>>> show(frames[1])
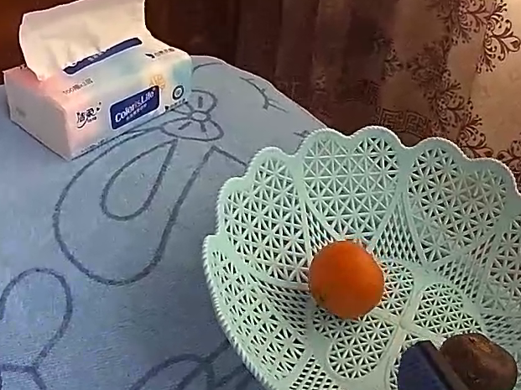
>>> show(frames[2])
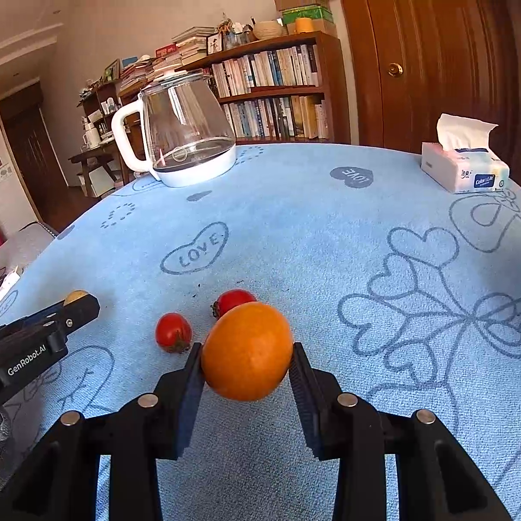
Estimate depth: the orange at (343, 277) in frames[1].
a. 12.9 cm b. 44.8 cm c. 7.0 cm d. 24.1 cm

d

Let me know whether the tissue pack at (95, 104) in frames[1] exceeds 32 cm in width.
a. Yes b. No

b

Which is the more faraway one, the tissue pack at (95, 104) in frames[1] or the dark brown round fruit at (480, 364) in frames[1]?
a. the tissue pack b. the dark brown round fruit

a

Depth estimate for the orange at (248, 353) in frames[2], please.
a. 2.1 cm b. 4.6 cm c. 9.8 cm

c

